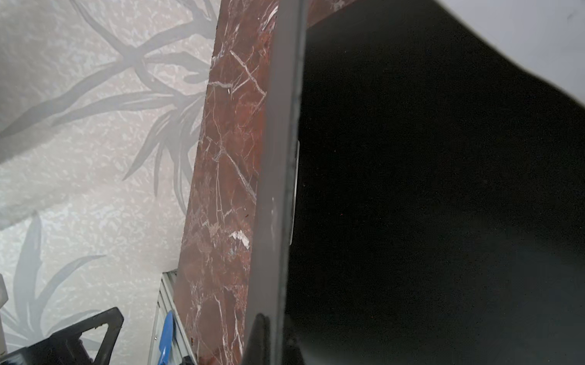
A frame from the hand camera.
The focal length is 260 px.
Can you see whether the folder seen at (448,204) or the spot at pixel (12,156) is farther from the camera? spot at pixel (12,156)
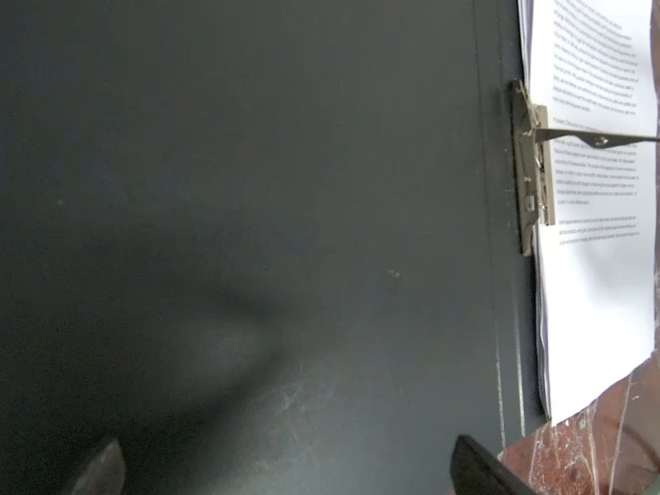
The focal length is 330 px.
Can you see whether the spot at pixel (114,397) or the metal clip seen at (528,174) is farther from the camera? metal clip seen at (528,174)
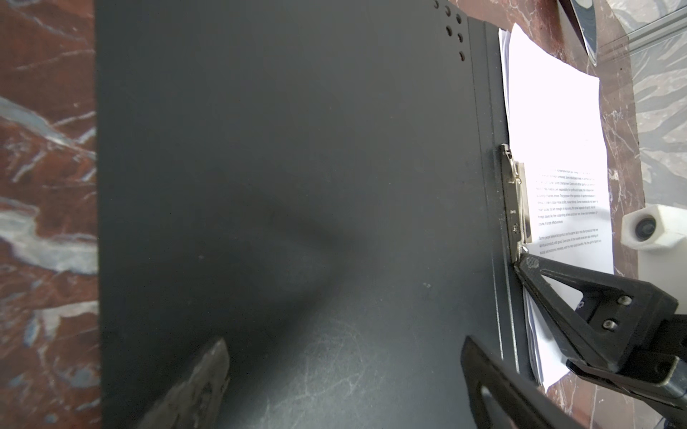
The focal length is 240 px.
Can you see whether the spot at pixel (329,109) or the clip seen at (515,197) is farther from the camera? clip seen at (515,197)
